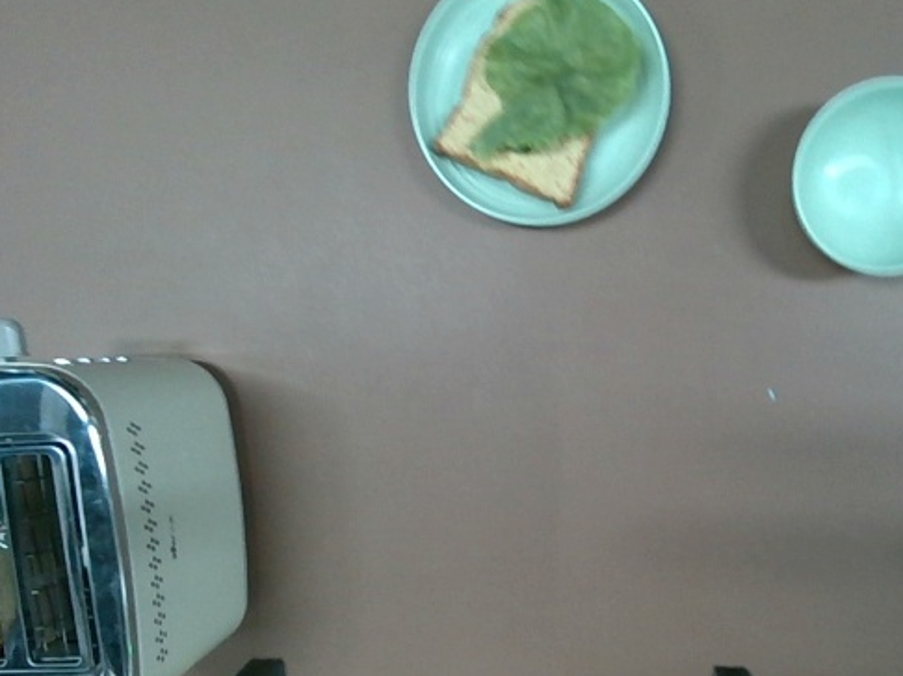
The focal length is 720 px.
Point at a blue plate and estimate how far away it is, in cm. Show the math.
Location: (458, 25)
Endpoints: (409, 103), (669, 103)
Size in pixels = 669 - 409 = 260 px
Real size ≈ 20.1 cm
Distance = focal length * real size / size in pixels = 720 * 20.1 / 260 = 55.7 cm
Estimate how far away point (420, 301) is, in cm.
59.6
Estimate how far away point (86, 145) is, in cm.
59.9
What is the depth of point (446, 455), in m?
0.610
